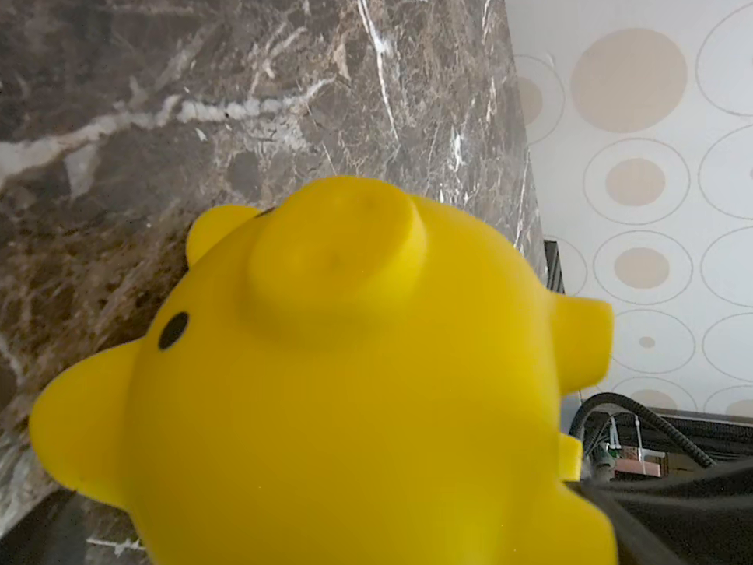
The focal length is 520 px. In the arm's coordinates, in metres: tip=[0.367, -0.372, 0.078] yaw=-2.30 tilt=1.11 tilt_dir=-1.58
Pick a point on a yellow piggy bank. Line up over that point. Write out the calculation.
Yellow piggy bank: at (319, 437)
Where the gripper would land: (111, 463)
Gap right in the picture ~ -0.017 m (as if seen from straight overhead; perspective puts the point's pixel right of the landing spot)
Gap up in the picture ~ 0.017 m
Picture right, in the arm's axes = (cos(yaw), sin(yaw)) = (cos(-2.30), sin(-2.30)) = (-0.666, -0.746)
Picture up, in the arm's axes = (-sin(yaw), cos(yaw)) = (0.746, -0.666)
Move = gap right * picture right + gap up * picture up = -0.017 * (-0.666, -0.746) + 0.017 * (0.746, -0.666) = (0.024, 0.001) m
Goal = tip + move = (0.367, -0.372) + (0.024, 0.001) = (0.391, -0.371) m
Length of the move = sqrt(0.024**2 + 0.001**2) = 0.024 m
Lined up to begin with (within 0.02 m)? 0.024 >= 0.02, so no
